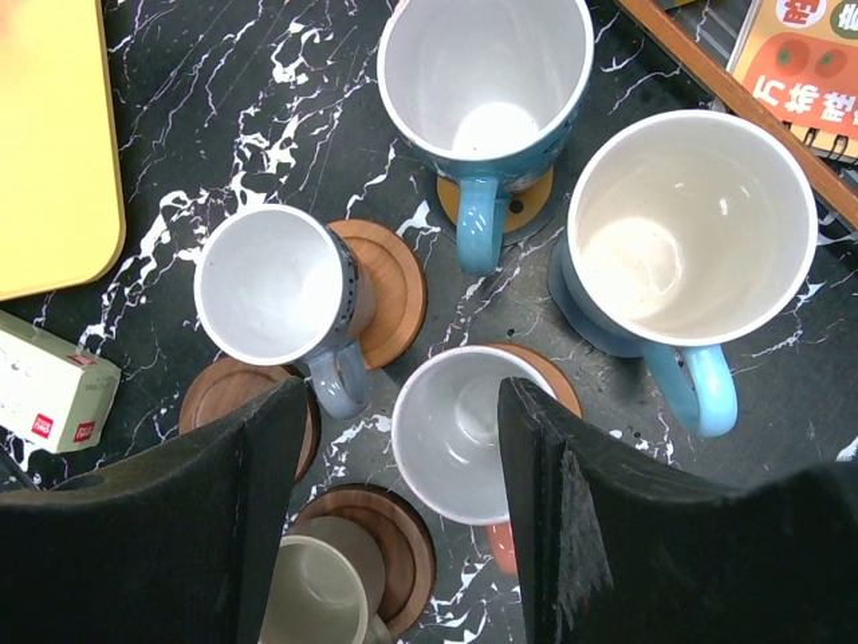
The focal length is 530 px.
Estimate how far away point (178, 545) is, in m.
0.070
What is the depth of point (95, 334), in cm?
34.6
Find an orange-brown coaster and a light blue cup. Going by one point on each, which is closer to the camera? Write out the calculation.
Orange-brown coaster: at (385, 255), depth ≈ 30.5 cm
Light blue cup: at (687, 248), depth ≈ 26.8 cm
Compare the depths: 26.8 < 30.5
Answer: light blue cup
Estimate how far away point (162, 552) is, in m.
0.066
